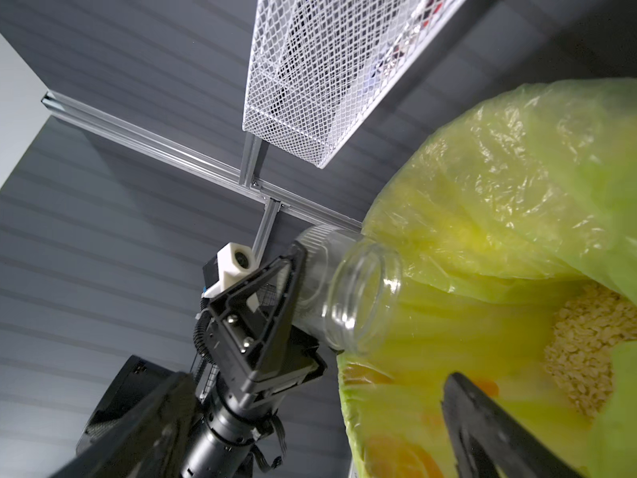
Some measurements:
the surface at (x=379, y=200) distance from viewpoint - 29 centimeters.
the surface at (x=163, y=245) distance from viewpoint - 66 centimeters.
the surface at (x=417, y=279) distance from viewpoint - 29 centimeters.
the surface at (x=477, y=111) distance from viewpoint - 19 centimeters.
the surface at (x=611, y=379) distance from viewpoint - 23 centimeters.
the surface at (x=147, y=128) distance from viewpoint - 64 centimeters.
